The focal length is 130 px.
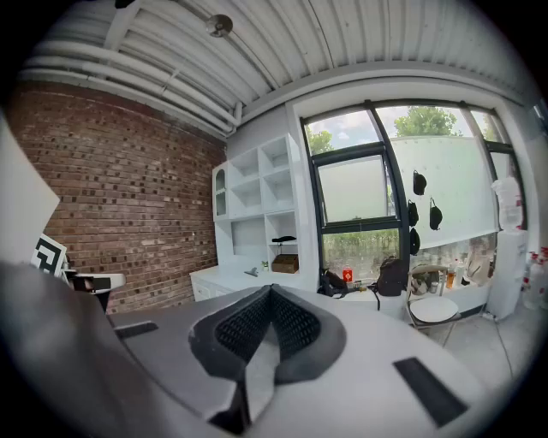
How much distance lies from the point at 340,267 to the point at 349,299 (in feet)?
1.376

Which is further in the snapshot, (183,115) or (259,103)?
(259,103)

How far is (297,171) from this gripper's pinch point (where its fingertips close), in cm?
101.5

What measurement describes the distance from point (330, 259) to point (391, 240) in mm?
713

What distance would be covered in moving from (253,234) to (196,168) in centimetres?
105.3

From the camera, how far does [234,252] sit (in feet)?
5.489

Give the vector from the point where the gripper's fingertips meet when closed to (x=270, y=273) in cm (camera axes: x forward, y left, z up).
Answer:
(88.9, 1.6, -36.7)

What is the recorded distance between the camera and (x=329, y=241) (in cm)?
140.0

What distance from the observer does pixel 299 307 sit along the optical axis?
2.89 inches

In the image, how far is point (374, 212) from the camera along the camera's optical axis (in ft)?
3.928

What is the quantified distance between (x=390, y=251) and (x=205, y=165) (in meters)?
2.370

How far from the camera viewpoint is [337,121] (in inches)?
51.66

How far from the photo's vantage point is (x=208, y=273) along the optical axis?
1086mm

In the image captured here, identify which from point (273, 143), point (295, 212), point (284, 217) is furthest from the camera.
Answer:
point (284, 217)

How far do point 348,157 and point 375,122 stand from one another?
1.910ft

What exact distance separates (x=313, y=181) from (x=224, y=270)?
1324 mm

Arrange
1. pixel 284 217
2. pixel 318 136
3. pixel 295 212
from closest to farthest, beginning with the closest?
pixel 295 212 → pixel 284 217 → pixel 318 136

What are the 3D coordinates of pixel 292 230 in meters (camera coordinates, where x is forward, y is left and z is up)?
(1.266, -0.191, -0.093)

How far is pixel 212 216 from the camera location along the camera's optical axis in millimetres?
1518

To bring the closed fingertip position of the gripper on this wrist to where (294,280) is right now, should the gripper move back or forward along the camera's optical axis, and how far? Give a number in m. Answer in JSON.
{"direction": "forward", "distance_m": 0.706}

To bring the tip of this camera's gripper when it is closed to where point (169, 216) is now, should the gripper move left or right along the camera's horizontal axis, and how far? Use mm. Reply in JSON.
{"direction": "left", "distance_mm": 997}

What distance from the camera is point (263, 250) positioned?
144.6 centimetres

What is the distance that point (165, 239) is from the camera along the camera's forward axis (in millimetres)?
1002

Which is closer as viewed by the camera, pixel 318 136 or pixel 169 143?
pixel 169 143

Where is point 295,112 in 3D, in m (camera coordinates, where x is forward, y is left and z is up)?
(1.301, -0.280, 1.339)

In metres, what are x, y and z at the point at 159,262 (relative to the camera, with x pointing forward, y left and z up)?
(0.921, 1.029, -0.373)
